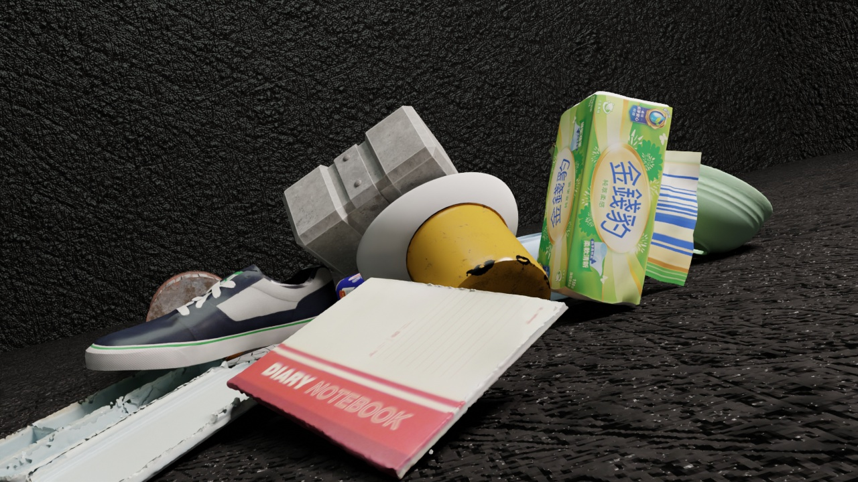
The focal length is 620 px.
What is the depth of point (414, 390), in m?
0.414
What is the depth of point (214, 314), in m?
0.550
